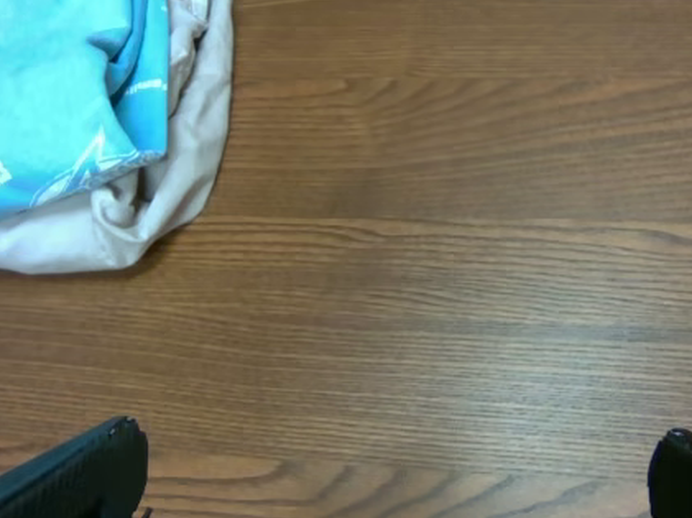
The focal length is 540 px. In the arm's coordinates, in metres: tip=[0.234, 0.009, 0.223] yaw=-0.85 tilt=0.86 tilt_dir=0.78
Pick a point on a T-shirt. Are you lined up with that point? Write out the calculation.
T-shirt: pixel (9, 111)
Going straight down, the gripper lands at: (427, 473)
Error right in the image ≈ -0.237 m
Error up in the image ≈ 0.189 m
Image right, in the arm's axes = (cos(yaw), sin(yaw)) = (cos(-0.85), sin(-0.85)) = (0.660, -0.751)
Image up, in the arm's axes = (-sin(yaw), cos(yaw)) = (0.751, 0.660)
Move = error right × image right + error up × image up = -0.237 × (0.660, -0.751) + 0.189 × (0.751, 0.660) = (-0.014, 0.303) m
Target = tip + move = (0.234, 0.009) + (-0.014, 0.303) = (0.220, 0.312) m
Length of the move = √((-0.014)² + 0.303²) = 0.303 m
Lined up (within 0.02 m)? 0.303 ≥ 0.02, so no
